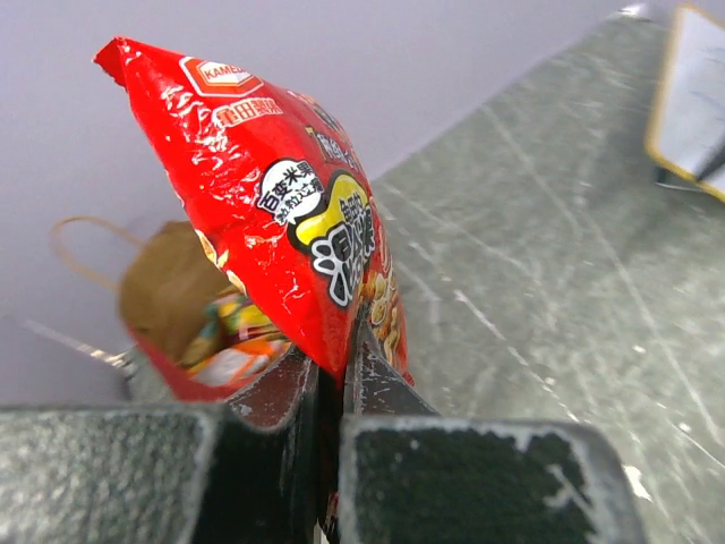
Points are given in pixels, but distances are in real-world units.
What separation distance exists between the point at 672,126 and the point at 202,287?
629mm

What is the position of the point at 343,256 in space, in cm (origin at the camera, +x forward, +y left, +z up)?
(10.8, 0.4, 0.4)

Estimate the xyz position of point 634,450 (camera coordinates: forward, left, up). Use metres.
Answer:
(0.486, -0.303, -0.194)

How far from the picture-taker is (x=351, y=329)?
0.371ft

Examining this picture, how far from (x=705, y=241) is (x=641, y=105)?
27.0 centimetres

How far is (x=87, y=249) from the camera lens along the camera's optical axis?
614mm

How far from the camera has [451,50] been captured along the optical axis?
0.705 metres

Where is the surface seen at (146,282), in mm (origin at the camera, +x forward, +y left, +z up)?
(559, 272, -10)

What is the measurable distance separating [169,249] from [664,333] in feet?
2.057

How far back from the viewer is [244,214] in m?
0.102

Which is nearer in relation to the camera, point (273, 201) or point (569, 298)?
point (273, 201)

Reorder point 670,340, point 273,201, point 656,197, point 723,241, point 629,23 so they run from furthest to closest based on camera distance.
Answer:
point 629,23
point 656,197
point 723,241
point 670,340
point 273,201

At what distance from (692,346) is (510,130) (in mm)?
438

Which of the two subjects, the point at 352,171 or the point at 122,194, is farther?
the point at 122,194

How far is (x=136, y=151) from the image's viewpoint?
0.558 m

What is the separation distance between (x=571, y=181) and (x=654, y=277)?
0.191 m

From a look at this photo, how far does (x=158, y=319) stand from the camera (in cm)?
55.4

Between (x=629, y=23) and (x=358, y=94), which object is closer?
(x=358, y=94)

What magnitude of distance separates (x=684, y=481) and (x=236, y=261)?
1.831 ft

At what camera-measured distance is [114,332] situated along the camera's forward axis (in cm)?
74.4

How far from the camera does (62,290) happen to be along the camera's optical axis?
2.095 ft

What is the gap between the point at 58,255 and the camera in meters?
0.597

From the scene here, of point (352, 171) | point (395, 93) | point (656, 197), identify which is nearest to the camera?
point (352, 171)
